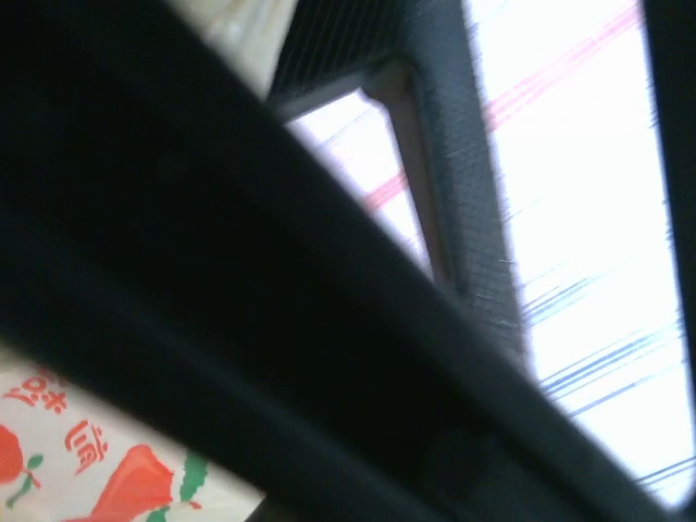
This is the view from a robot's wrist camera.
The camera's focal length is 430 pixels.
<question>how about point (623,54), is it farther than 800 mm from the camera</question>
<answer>no</answer>
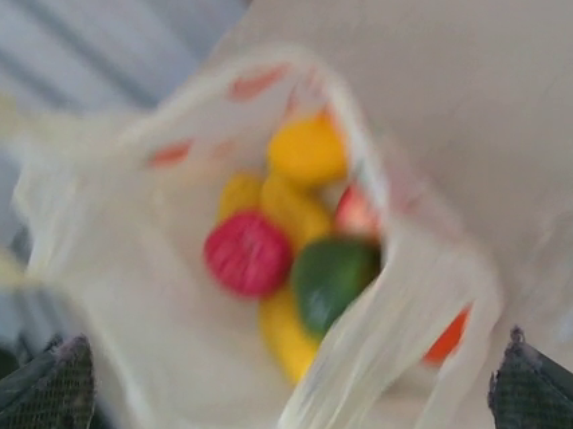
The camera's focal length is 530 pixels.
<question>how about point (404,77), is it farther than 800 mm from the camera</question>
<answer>no</answer>
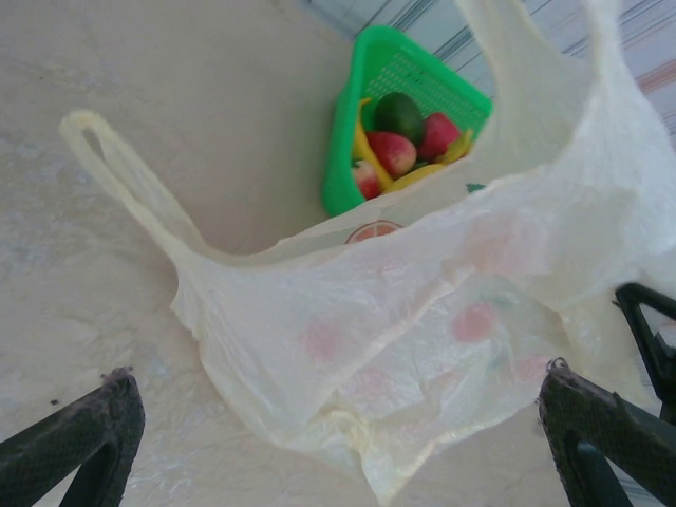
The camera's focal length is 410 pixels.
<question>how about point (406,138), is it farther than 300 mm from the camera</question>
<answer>yes</answer>
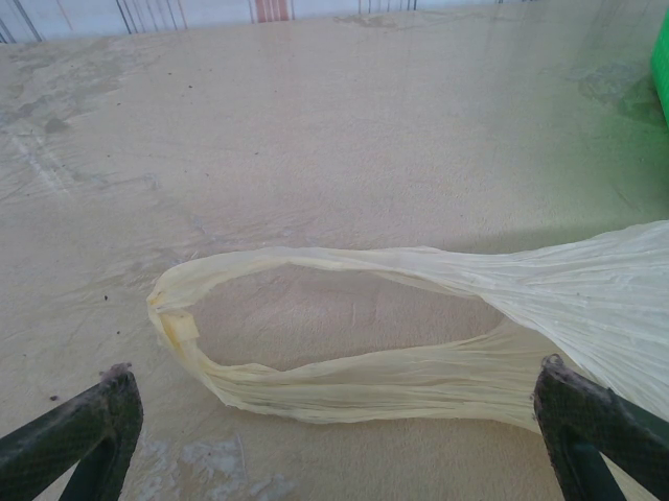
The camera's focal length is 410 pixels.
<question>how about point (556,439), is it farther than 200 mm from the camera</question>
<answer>no</answer>
